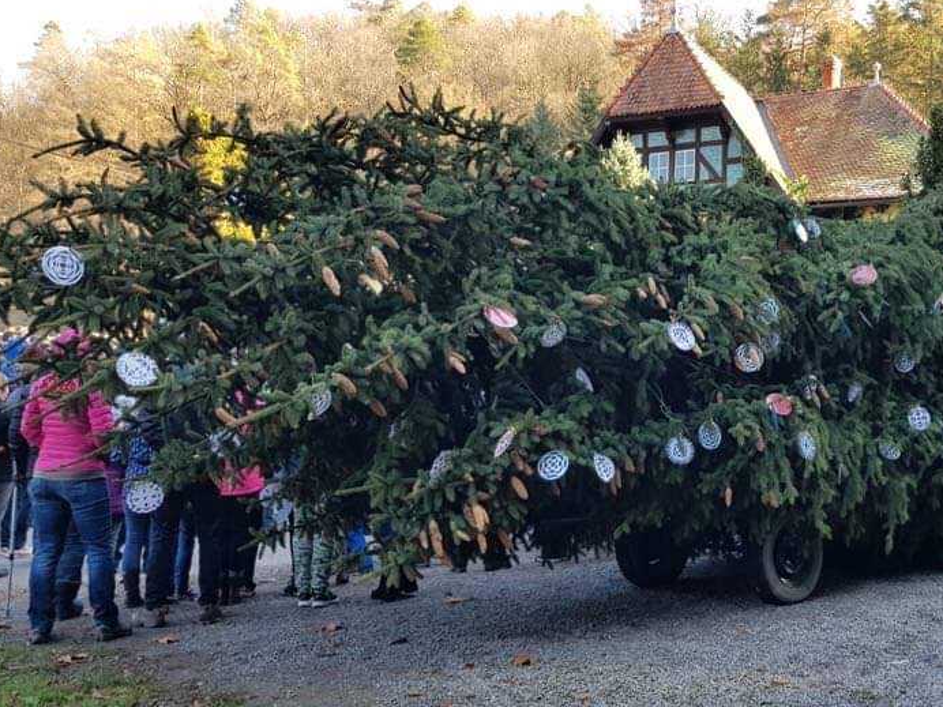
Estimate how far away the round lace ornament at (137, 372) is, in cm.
493.4
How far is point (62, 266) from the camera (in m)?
4.980
